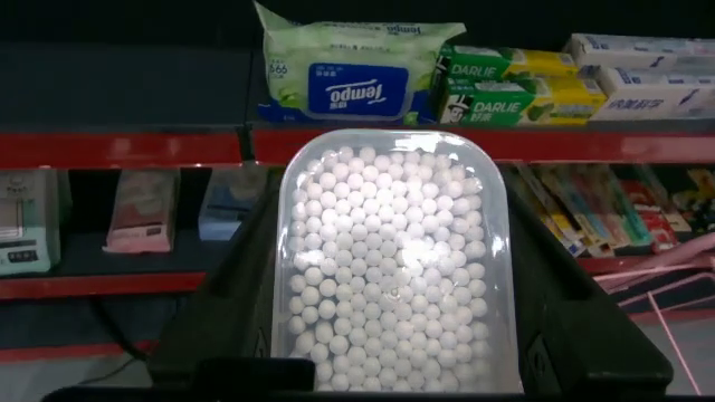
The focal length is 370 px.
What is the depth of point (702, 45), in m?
0.471
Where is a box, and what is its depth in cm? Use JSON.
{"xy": [530, 101], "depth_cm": 39.9}
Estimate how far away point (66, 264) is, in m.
0.720
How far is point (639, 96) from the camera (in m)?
0.422
